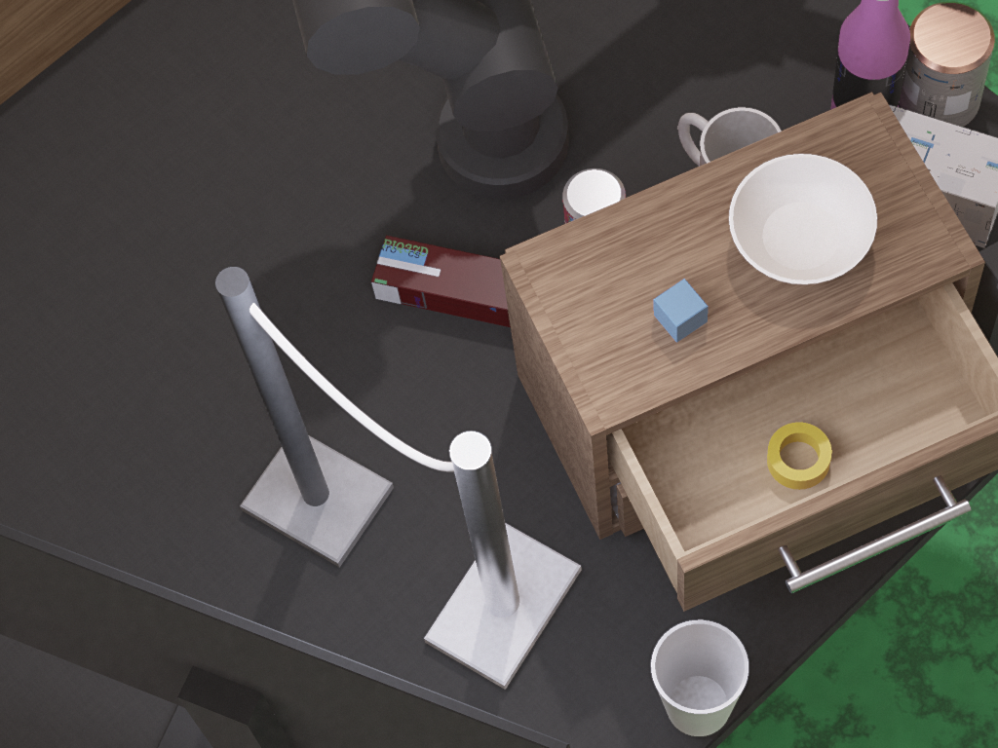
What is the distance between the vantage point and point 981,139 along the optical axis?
1991mm

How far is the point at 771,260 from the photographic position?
1.781m

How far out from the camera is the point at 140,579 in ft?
4.899

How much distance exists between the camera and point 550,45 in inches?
84.66

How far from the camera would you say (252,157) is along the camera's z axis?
83.59 inches

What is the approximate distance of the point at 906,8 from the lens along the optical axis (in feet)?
9.462

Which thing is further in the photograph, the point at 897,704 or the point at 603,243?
the point at 897,704

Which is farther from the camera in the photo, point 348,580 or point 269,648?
point 348,580

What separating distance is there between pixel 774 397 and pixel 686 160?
32.3 cm

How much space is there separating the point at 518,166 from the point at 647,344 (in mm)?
351

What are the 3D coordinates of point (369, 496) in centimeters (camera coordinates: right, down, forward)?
(-11.1, 10.5, 196.0)

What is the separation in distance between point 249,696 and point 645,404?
14.77 inches

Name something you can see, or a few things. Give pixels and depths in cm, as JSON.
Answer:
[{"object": "cup", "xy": [699, 675], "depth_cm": 188.5}]

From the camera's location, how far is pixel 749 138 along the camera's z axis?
6.632 ft

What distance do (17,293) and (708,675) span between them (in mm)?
718

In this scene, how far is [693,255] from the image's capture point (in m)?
1.794

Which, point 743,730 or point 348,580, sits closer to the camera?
point 348,580

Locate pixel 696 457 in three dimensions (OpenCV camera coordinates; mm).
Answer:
(158, 67, 1838)
